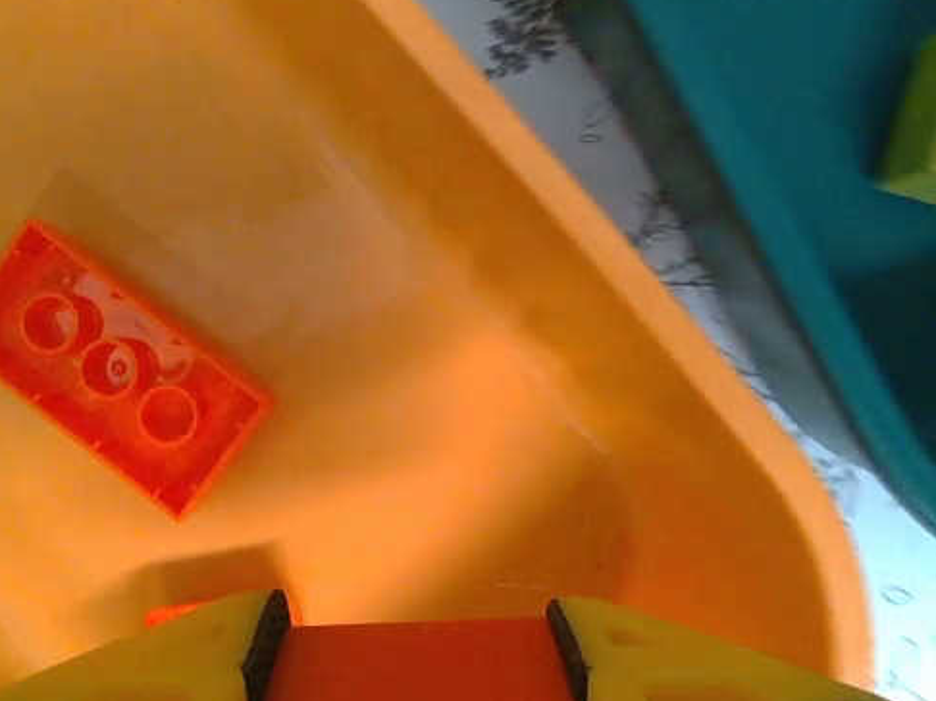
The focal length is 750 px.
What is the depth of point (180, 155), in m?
0.17
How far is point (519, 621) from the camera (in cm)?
8.2
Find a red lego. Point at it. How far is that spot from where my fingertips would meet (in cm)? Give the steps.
Where the fingertips would meet: pixel (417, 634), depth ≈ 9.4 cm
Red lego: pixel (151, 397), depth ≈ 15.6 cm
Ahead = object depth − fingertip depth = 15.6 − 9.4 = 6.2 cm
Right of the fingertips ≈ -5.4 cm
Down from the fingertips ≈ -2.6 cm
Straight-line distance = √(ahead² + right² + down²) = √(6.2² + (-5.4)² + (-2.6)²) = 8.6 cm
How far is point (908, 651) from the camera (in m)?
0.16
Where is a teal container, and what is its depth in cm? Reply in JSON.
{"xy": [754, 25], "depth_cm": 15.7}
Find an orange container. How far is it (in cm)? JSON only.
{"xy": [197, 83], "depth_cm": 16.6}
